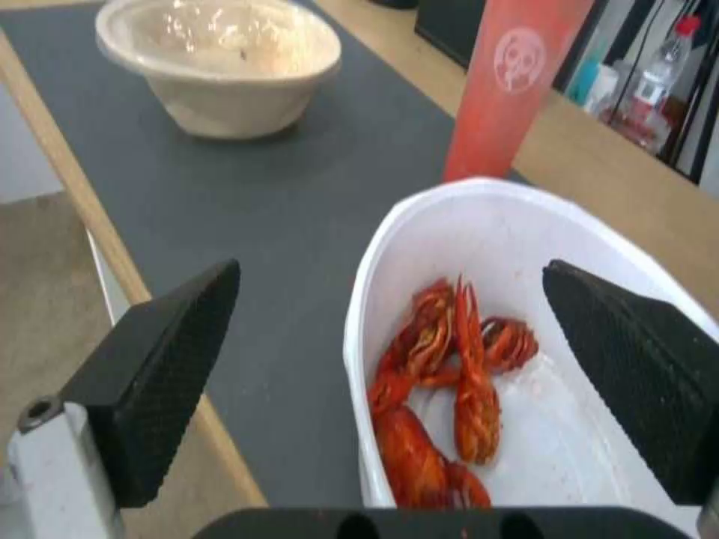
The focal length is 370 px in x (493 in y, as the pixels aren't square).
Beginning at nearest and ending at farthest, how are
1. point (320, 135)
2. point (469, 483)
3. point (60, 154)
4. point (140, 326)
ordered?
point (140, 326) < point (469, 483) < point (60, 154) < point (320, 135)

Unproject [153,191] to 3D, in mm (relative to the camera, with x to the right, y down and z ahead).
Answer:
(-176, -49, 307)

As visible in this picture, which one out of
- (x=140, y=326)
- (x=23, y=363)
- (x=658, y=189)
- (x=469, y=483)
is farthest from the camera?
(x=23, y=363)

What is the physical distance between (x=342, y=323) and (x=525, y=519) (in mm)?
230

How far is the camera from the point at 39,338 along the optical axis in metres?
1.010

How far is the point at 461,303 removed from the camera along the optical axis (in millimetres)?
251

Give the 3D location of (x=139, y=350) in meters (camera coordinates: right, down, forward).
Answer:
(-0.046, 0.013, 0.076)

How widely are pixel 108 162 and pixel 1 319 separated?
3.523 feet

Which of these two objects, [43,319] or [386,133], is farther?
[43,319]

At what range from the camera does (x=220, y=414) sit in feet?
0.733

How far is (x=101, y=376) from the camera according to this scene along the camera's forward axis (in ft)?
0.230

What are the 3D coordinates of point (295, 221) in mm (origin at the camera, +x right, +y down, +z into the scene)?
(-58, -31, 324)

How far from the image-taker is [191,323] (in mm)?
88

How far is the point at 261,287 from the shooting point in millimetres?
280

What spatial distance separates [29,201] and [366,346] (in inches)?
61.45

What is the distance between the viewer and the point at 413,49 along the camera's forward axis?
1.956 feet

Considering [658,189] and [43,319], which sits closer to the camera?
[658,189]

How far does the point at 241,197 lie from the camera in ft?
1.071

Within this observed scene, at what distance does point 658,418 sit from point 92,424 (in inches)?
4.39

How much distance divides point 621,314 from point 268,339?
0.215 meters

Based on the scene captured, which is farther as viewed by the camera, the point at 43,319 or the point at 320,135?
the point at 43,319

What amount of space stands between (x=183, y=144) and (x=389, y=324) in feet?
0.808

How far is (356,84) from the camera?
0.485 metres
